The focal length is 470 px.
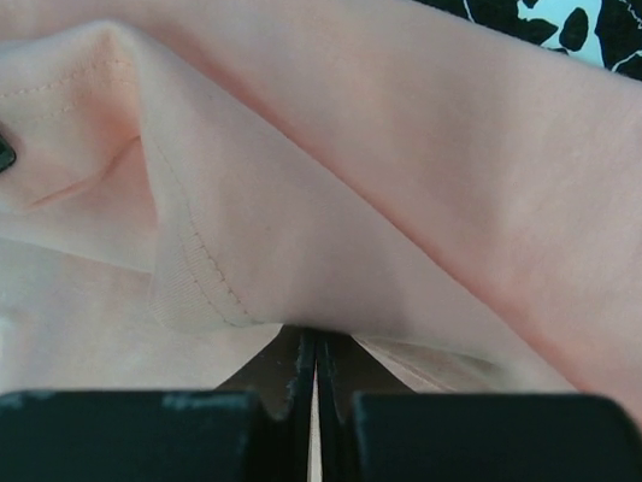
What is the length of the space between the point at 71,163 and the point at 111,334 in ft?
0.257

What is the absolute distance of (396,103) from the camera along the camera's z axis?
4.93 inches

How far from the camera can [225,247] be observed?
0.113m

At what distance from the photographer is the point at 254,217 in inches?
4.43

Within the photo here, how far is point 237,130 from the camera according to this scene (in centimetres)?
11.4

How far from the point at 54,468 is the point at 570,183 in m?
0.126

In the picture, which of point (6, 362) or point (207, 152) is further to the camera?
point (6, 362)

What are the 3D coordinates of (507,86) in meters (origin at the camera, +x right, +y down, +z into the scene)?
(0.048, -0.040, 0.121)

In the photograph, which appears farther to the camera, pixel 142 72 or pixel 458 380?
pixel 458 380

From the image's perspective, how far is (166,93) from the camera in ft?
0.363

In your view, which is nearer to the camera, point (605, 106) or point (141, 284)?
point (605, 106)

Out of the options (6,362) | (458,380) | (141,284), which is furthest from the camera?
(6,362)

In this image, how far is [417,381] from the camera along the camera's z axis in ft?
0.455

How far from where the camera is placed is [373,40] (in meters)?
0.123

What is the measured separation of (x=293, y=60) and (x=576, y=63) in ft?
0.236

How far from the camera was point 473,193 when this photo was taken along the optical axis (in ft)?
0.415

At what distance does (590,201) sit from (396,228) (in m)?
0.050

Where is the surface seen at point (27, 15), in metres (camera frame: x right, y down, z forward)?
(-0.087, -0.067, 0.139)

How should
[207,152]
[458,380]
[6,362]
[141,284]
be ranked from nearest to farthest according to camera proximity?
[207,152], [458,380], [141,284], [6,362]

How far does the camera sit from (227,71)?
129mm

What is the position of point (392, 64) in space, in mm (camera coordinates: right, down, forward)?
(19, -46, 124)

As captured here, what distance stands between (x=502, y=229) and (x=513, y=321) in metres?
0.026

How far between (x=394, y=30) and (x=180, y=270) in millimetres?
82
